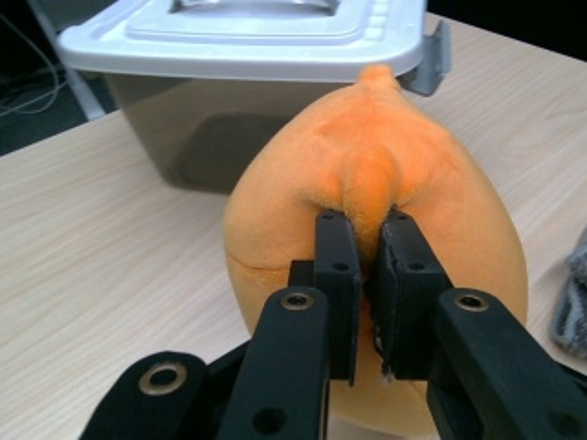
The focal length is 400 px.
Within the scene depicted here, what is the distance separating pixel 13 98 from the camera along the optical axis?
1.855 meters

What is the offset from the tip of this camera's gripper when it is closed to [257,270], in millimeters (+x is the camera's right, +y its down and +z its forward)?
(-29, 7, 6)

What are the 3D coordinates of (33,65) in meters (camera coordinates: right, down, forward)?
(-1.171, -0.704, 1.900)

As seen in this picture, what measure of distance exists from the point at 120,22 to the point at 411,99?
289 millimetres

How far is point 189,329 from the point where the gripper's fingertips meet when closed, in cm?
18.9

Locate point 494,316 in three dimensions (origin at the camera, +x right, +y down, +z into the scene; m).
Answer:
(0.034, 0.016, 0.064)

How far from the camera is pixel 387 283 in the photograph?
8.3 centimetres

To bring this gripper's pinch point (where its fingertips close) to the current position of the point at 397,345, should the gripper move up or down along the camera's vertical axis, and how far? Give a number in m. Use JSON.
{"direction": "down", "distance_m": 0.018}

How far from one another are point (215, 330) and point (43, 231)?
187mm

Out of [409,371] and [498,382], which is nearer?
[498,382]

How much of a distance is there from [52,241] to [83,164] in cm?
10.0

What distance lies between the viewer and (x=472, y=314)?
6.5 cm

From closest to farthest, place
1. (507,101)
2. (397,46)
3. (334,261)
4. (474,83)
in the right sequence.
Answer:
(334,261) < (397,46) < (507,101) < (474,83)

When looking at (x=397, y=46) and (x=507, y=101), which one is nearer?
(x=397, y=46)

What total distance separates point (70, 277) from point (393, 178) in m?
0.288

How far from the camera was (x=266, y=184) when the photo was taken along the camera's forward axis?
0.108 m

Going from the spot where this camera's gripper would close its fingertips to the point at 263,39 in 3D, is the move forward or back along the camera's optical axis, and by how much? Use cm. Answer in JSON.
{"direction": "forward", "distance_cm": 13.8}

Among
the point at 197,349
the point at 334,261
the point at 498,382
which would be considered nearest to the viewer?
the point at 498,382

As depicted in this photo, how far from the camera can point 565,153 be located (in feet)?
1.136

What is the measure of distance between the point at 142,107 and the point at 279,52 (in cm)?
12.0

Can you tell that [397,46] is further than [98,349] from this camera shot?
No

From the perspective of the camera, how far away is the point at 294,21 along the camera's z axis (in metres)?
0.266

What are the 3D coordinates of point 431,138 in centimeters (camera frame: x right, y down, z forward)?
(3.9, -2.3, 10.9)

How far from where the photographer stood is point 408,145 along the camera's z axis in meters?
0.107

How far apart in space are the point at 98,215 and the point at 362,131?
0.306 metres

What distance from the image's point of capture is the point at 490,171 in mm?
340

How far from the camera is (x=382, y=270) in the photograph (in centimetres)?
8.9
